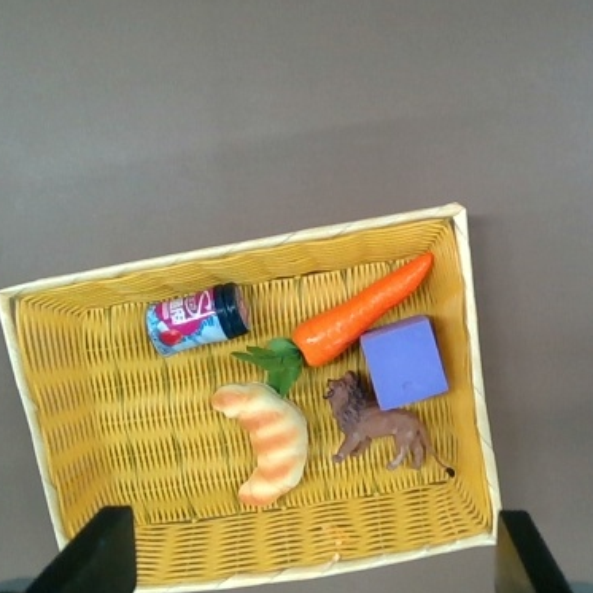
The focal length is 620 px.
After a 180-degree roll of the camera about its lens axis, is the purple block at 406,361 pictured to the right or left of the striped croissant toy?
Left.

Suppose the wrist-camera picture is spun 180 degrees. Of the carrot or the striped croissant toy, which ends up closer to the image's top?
The striped croissant toy.

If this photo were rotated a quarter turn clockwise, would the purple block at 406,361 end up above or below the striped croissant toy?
Below.

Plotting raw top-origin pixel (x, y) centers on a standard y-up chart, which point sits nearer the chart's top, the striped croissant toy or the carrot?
The striped croissant toy.

